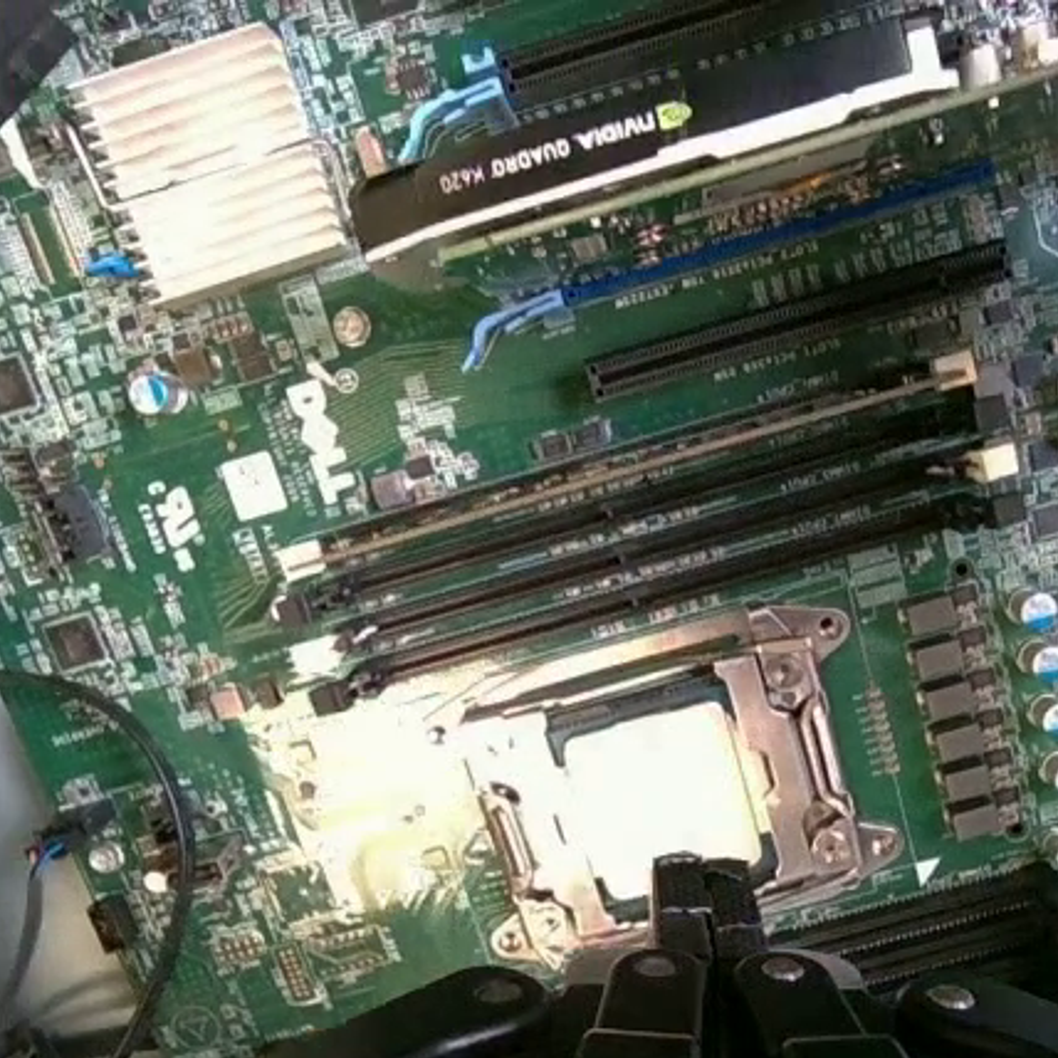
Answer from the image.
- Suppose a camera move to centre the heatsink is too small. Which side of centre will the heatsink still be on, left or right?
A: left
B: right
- A: left
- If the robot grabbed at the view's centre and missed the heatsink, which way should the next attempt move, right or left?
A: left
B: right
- A: left
